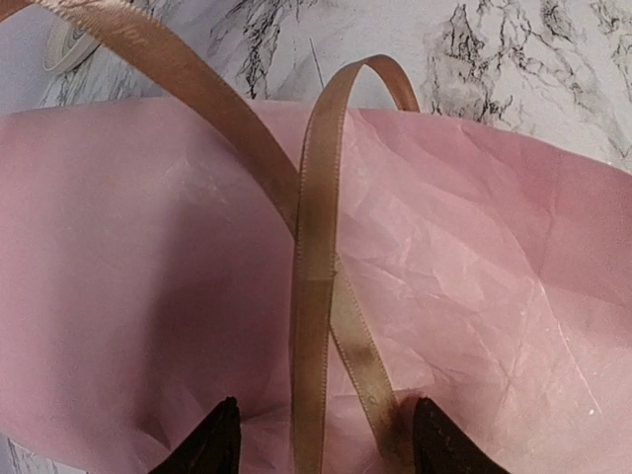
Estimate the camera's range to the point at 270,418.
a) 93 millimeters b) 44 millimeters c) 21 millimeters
a)
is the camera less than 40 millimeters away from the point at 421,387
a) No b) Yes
a)
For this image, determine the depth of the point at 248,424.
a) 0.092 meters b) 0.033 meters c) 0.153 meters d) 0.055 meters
a)
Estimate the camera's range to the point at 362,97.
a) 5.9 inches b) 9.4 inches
a)
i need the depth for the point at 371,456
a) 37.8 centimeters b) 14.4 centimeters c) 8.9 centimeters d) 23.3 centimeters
c)
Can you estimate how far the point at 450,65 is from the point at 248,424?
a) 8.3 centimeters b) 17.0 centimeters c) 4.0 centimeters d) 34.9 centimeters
b)
